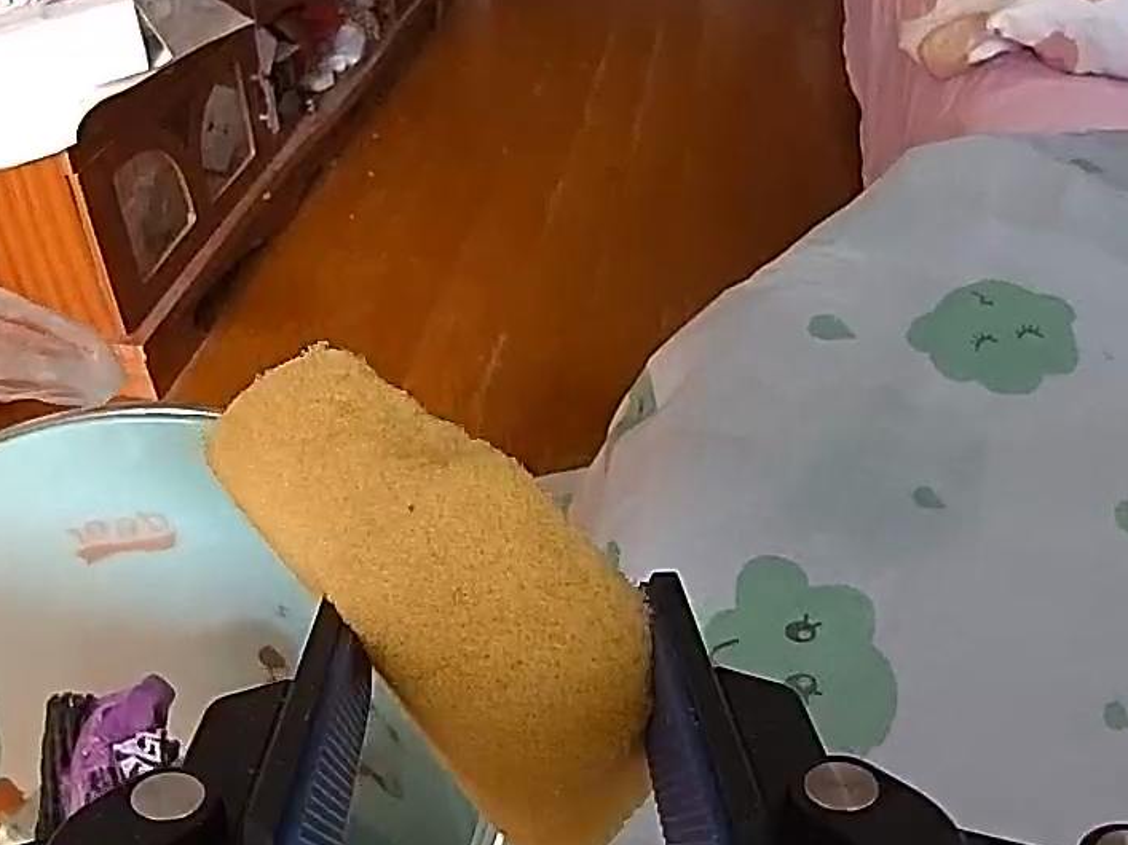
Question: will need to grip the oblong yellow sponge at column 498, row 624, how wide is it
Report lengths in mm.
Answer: It's about 27 millimetres across.

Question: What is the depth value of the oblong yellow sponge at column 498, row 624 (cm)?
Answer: About 10.4 centimetres.

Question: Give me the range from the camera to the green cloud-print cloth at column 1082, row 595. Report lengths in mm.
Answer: About 205 millimetres.

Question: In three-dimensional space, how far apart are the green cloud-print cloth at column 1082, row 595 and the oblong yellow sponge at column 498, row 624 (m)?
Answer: Close to 0.178 metres.

